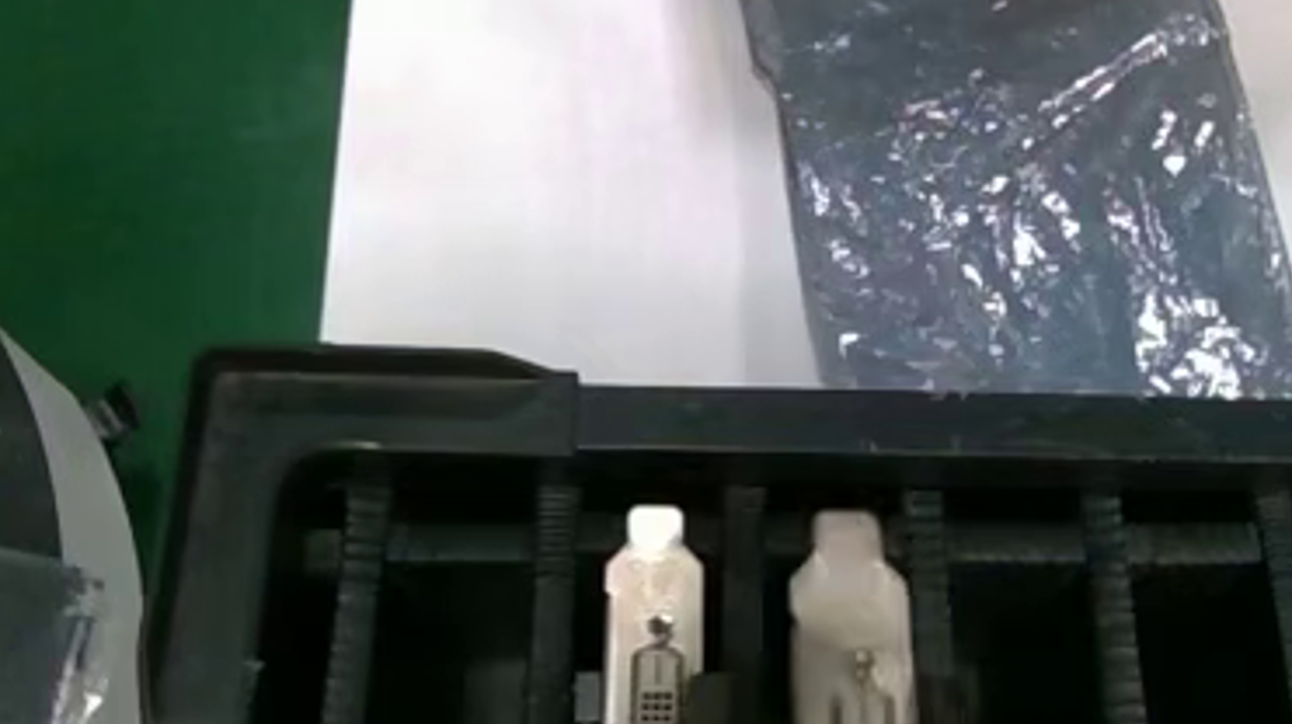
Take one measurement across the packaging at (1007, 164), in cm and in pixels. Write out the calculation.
Real span ≈ 16.3 cm
Edge pixels: (795, 209), (1245, 114)
Span in the image = √((1245 − 795)² + (209 − 114)²) = 460 px
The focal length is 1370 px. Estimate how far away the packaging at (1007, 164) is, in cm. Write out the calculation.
Depth = focal length × real span ÷ span in the image = 1370 × 16.3 ÷ 460 = 48.5 cm
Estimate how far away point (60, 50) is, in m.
1.26
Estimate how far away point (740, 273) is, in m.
0.46
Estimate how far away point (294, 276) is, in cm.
116.5
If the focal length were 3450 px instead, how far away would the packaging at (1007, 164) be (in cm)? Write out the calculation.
Depth = focal length × real span ÷ span in the image = 3450 × 16.3 ÷ 460 = 122.2 cm
